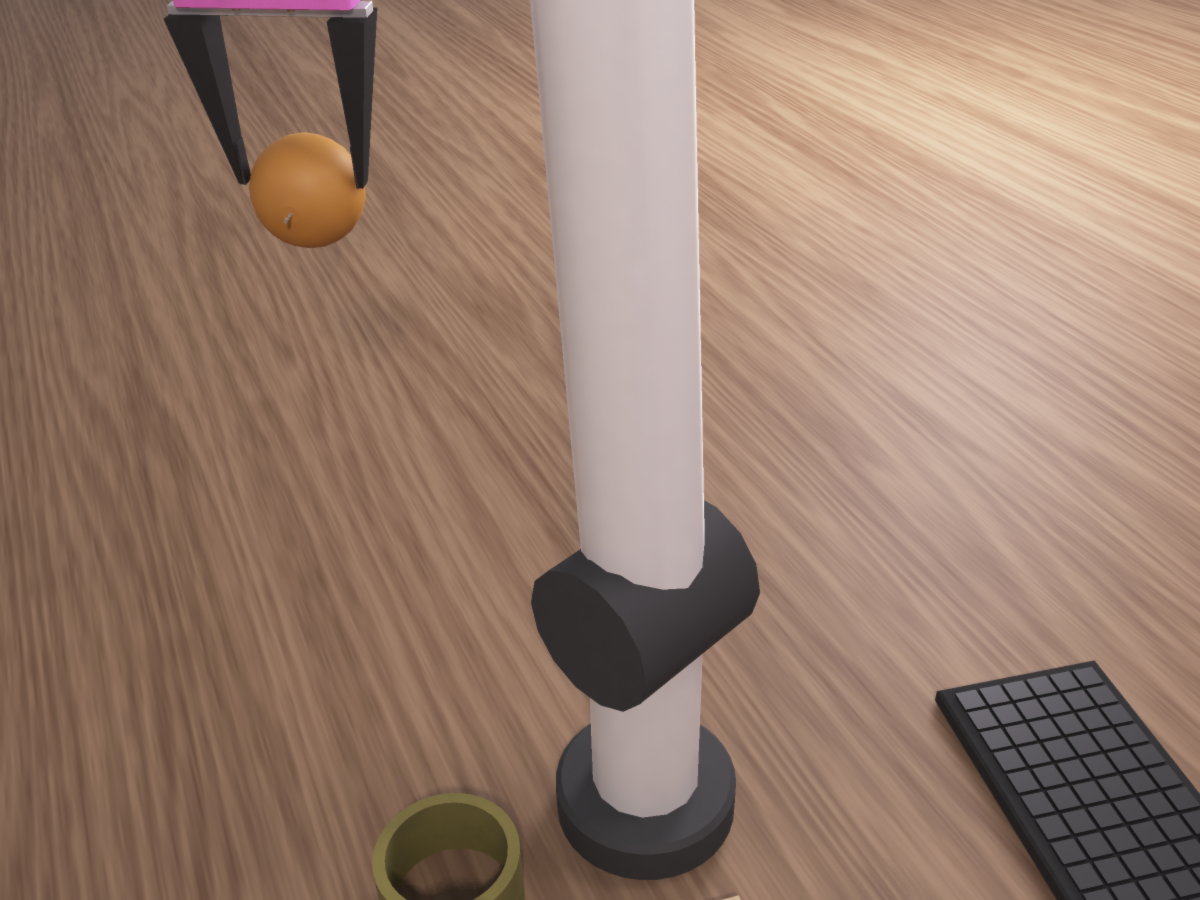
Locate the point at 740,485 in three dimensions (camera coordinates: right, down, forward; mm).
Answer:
(132, 33, 1105)

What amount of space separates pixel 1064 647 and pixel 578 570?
18.69 inches

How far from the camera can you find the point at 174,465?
1151 millimetres

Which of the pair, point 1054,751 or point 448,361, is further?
point 448,361

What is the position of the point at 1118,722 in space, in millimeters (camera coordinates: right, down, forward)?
(371, 195, 841)

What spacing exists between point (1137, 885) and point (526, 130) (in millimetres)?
1450

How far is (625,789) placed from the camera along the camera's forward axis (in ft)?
2.466

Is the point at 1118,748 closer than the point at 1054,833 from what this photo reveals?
No

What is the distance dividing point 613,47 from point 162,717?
25.10 inches

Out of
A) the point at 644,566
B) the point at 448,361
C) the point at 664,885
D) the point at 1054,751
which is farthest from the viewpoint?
the point at 448,361

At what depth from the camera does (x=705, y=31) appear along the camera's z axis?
2.287 metres

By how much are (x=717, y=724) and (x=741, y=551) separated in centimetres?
23.2

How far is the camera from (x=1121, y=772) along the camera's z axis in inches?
31.81

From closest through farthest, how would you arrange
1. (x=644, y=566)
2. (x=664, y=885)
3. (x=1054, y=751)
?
(x=644, y=566)
(x=664, y=885)
(x=1054, y=751)

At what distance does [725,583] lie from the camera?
0.676m

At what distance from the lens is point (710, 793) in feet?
2.548

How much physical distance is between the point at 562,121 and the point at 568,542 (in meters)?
0.572

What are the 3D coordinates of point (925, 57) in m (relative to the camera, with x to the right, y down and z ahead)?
(0.588, -0.709, 2.127)

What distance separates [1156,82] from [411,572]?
5.392 ft

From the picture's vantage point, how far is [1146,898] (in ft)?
2.397

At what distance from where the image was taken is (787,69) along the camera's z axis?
2.089m

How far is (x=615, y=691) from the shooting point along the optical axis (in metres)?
0.671
